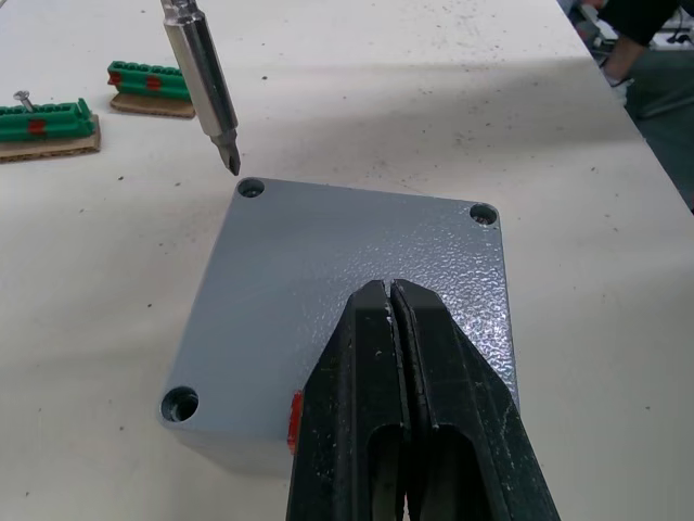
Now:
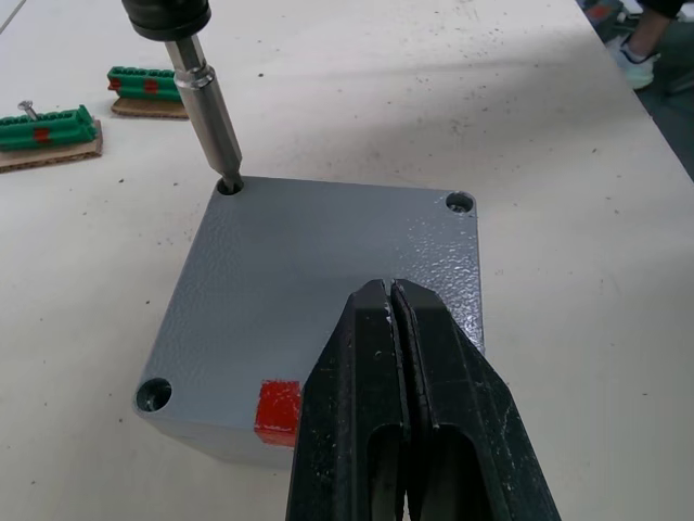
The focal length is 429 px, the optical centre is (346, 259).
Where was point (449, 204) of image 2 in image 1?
[472, 215]
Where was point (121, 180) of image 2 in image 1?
[121, 178]
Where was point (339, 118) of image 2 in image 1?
[345, 125]
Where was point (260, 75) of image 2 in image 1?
[264, 78]
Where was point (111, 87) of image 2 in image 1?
[110, 82]
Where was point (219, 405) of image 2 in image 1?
[249, 416]
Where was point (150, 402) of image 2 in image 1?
[173, 411]
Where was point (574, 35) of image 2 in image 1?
[570, 55]
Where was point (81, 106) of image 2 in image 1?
[81, 100]
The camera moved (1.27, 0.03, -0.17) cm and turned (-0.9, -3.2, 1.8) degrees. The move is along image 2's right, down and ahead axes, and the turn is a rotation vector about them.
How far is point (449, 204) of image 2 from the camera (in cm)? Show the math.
In image 1: (472, 215)
Lens distortion: small
Corrected for the turn = (472, 215) rotated by (0.9, 3.2, -1.8) degrees = (497, 203)
Parallax in x = 497 − 449 = 48 px
Pixels from centre = 497 − 346 = 151 px
Depth = (focal length × move right − pixels from centre × move ahead) / parallax = (429 × 1.27 − 151 × (-0.17)) / 48 = (544.83 − (-25.67)) / 48 = 570.5 / 48 = 11.9 cm
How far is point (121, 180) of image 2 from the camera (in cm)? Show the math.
In image 1: (121, 178)
Lens distortion: small
Corrected for the turn = (121, 178) rotated by (0.9, 3.2, -1.8) degrees = (148, 180)
Parallax in x = 148 − 121 = 27 px
Pixels from centre = 148 − 346 = -198 px
Depth = (focal length × move right − pixels from centre × move ahead) / parallax = (429 × 1.27 − (-198) × (-0.17)) / 27 = (544.83 − 33.66) / 27 = 511.17 / 27 = 18.9 cm
